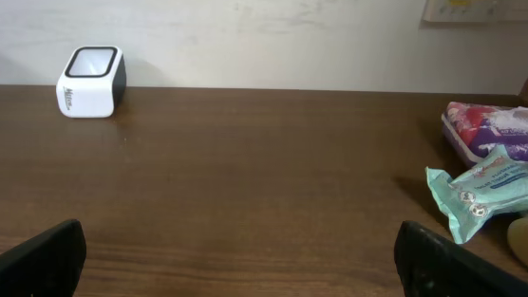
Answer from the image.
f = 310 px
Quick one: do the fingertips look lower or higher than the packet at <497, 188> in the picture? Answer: The fingertips are lower in the picture.
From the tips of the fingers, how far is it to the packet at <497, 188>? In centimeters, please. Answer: About 33.5 centimeters from the packet at <497, 188>.
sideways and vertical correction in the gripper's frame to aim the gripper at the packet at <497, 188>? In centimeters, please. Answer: Go 25.9 centimeters to the right and 11.2 centimeters down.
